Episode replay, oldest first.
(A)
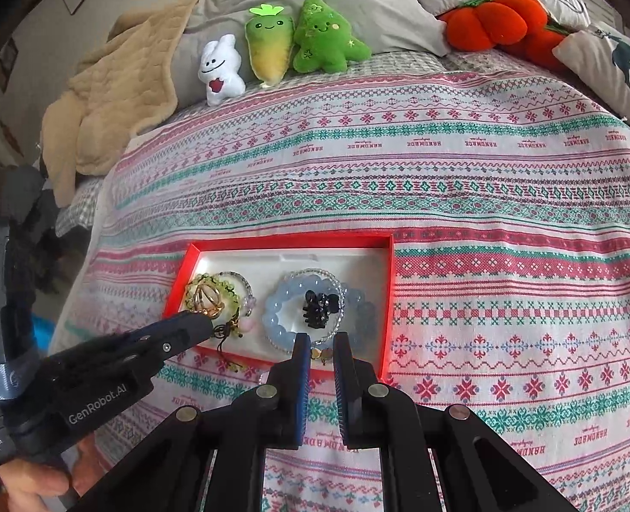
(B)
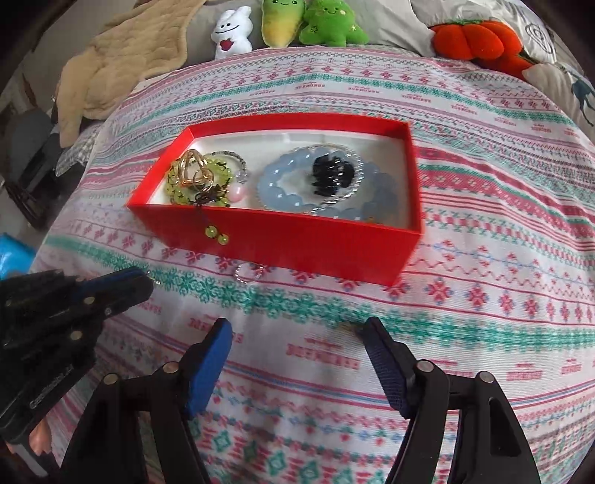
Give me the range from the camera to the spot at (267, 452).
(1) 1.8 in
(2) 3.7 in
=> (2)
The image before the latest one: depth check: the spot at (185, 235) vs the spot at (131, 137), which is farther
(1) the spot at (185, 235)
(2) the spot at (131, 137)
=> (2)
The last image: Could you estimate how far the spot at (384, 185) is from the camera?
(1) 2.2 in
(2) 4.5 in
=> (2)
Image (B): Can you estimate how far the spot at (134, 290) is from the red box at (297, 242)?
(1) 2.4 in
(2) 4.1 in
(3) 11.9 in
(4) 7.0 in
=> (2)
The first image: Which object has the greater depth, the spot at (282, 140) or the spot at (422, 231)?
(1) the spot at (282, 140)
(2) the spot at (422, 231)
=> (1)
